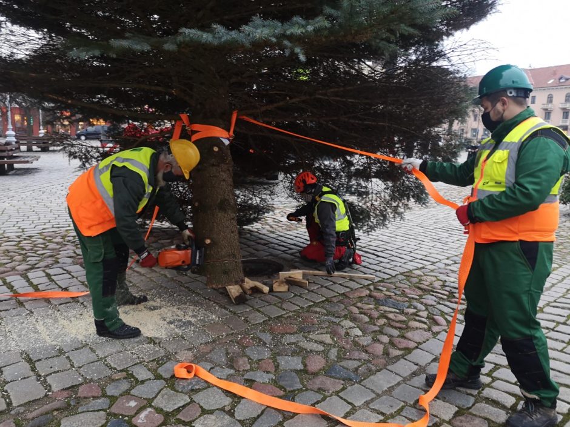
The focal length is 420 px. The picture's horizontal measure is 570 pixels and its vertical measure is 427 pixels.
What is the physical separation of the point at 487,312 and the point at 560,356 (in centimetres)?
118

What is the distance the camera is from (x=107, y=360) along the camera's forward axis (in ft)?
10.7

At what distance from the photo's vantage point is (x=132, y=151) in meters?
3.59

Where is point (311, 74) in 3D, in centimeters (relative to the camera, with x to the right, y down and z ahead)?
(30, -159, 477)

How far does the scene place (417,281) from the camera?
5387 mm

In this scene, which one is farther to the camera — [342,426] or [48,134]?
[48,134]

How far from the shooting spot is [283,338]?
3725 mm

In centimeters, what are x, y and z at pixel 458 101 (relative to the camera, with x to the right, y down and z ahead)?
(190, -122, 455)

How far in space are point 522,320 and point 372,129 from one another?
9.68 feet

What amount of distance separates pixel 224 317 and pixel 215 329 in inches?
10.4

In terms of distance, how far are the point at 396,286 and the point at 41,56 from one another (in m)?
4.75

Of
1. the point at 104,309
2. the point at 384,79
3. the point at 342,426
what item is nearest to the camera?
the point at 342,426

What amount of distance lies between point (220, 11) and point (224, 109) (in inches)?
43.1

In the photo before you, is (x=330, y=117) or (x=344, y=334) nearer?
(x=344, y=334)

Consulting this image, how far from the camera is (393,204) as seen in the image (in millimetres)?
5824

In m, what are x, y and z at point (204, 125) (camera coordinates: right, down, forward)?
(-0.88, -0.96, 4.55)

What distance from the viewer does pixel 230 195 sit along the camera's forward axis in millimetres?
4797

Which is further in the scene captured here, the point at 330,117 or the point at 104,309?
the point at 330,117

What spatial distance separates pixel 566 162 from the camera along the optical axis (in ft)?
8.51

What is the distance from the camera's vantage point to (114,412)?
2697 mm

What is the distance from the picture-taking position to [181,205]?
634 cm

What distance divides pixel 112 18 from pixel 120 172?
1554 mm

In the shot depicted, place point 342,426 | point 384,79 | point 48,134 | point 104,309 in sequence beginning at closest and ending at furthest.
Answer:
point 342,426, point 104,309, point 384,79, point 48,134
